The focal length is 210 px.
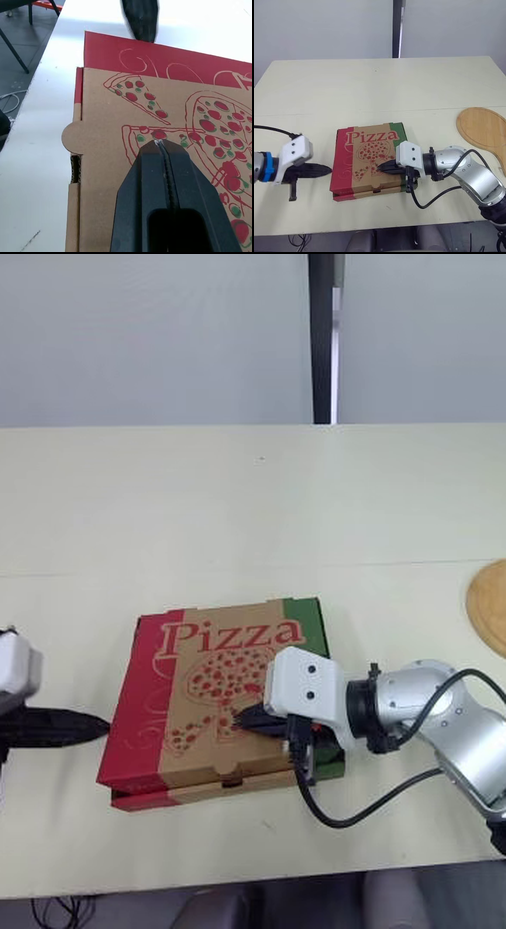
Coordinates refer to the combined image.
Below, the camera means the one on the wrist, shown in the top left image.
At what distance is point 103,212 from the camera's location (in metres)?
0.09

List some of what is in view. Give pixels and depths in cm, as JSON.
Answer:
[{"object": "lid", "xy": [238, 136], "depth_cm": 13.4}]

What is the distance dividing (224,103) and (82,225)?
13.0 cm

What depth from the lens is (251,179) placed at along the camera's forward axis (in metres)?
0.11

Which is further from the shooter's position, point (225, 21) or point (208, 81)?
point (225, 21)

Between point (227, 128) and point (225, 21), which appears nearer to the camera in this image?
point (227, 128)

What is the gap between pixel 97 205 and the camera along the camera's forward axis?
8.8 centimetres

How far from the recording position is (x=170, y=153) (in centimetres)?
7.5

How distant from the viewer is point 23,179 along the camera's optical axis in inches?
7.83

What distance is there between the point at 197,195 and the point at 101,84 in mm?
95

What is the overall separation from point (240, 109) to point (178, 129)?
0.07 m

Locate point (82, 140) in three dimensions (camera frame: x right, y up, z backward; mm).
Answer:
(-22, -7, -105)

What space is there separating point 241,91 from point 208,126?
0.207 feet

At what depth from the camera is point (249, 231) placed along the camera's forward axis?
0.298 feet

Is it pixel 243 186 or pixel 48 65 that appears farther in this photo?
pixel 48 65

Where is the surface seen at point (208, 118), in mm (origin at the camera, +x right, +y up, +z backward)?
(57, 5, -139)

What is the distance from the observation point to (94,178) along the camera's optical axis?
9.5cm

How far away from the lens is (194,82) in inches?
6.13
